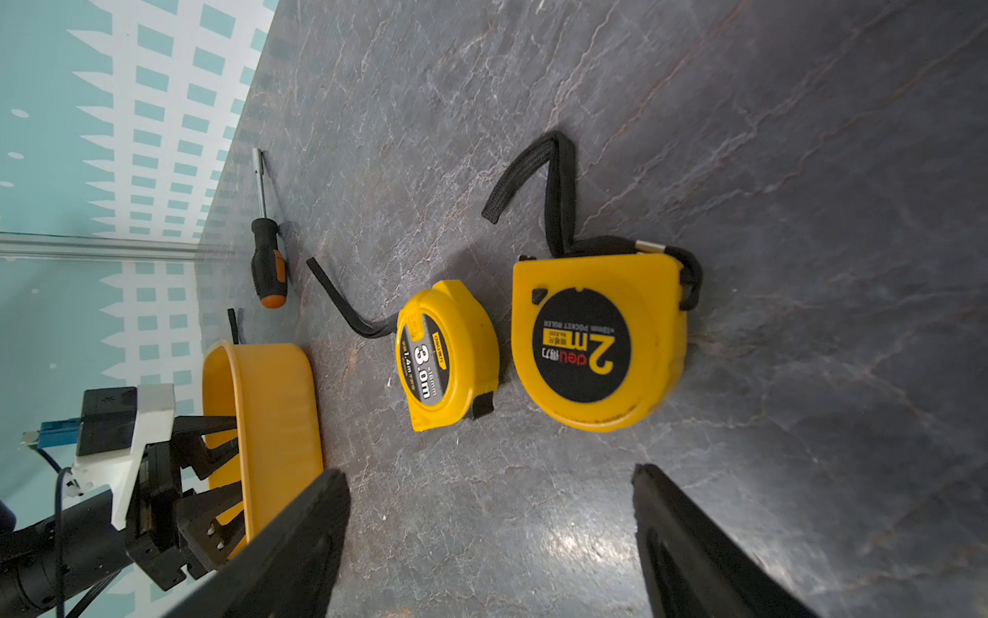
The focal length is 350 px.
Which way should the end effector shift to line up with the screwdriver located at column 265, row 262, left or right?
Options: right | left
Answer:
left
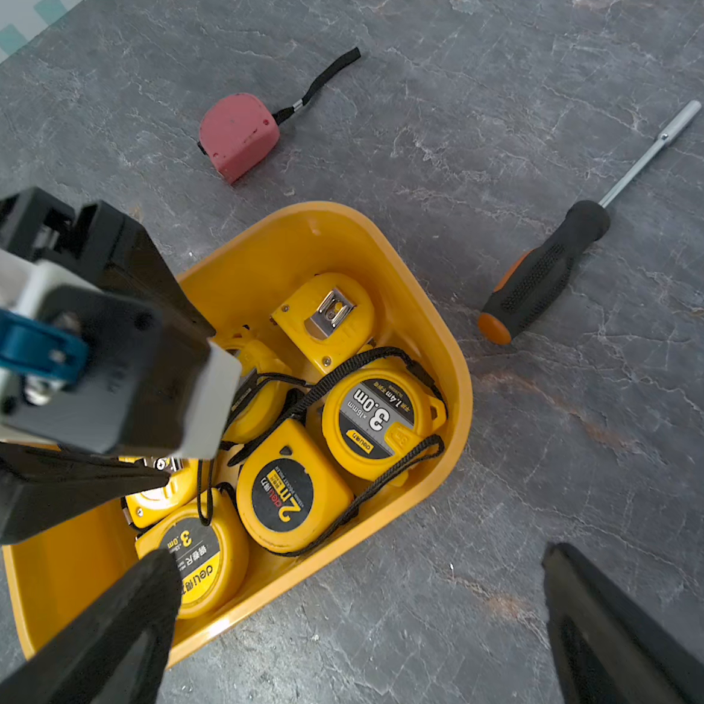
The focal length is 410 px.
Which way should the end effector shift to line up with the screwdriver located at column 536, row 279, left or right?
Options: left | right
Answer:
right
